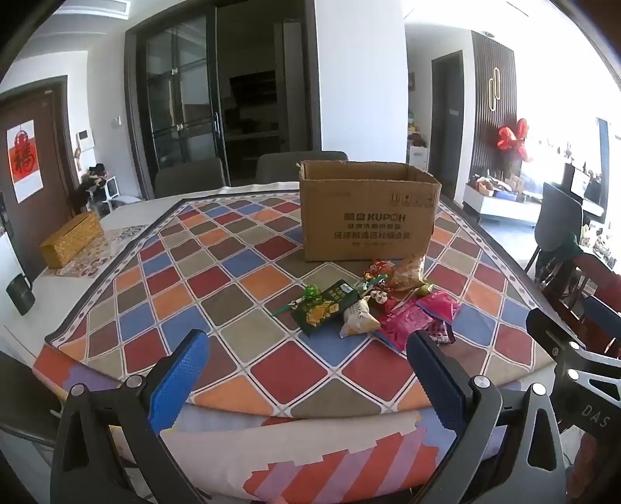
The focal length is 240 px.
| the spot at pixel x=234, y=178 z-depth | 343.7 centimeters |
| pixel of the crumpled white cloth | Crumpled white cloth not found |
| the spot at pixel x=436, y=360 distance from viewpoint | 7.8 centimeters |
| can see the checked cloth | Yes |
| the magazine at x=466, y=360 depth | Not in this picture |
